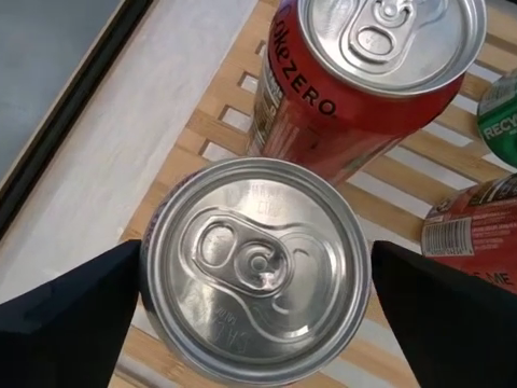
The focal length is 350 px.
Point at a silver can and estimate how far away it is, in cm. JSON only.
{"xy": [256, 264], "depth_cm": 9.0}
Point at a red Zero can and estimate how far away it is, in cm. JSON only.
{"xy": [368, 58], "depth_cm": 9.7}
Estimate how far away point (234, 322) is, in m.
0.087
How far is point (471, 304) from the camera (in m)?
0.066
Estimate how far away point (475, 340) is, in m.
0.065
